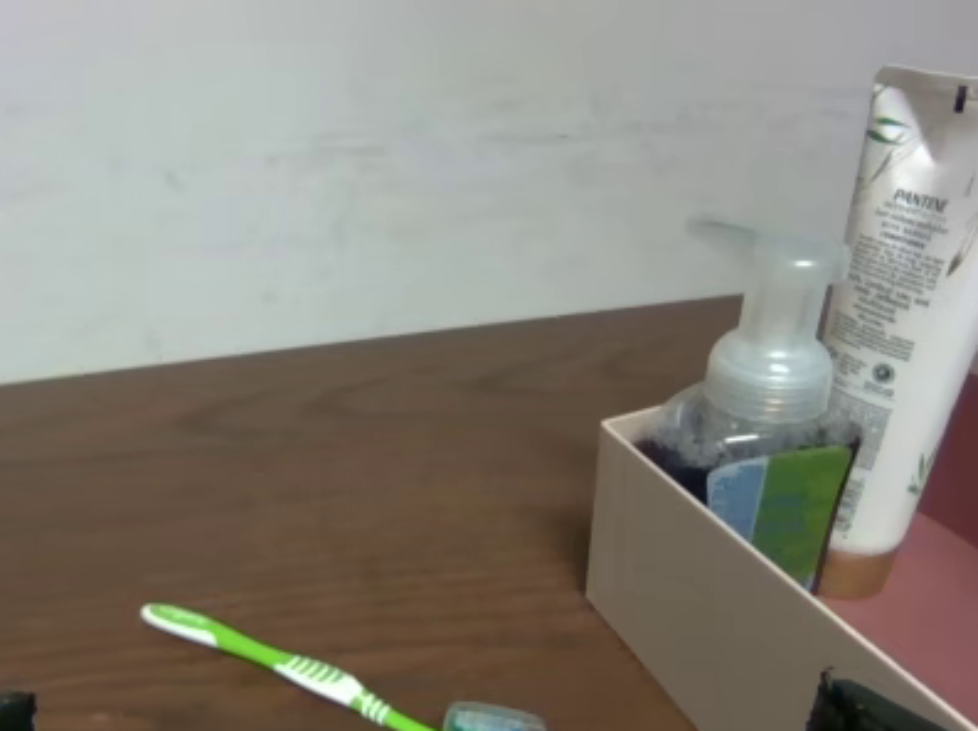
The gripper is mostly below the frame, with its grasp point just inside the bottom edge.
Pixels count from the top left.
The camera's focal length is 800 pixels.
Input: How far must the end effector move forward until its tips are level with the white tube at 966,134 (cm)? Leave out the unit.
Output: 21.0
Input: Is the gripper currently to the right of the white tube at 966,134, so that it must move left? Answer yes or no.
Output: no
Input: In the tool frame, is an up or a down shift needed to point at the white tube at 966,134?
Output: up
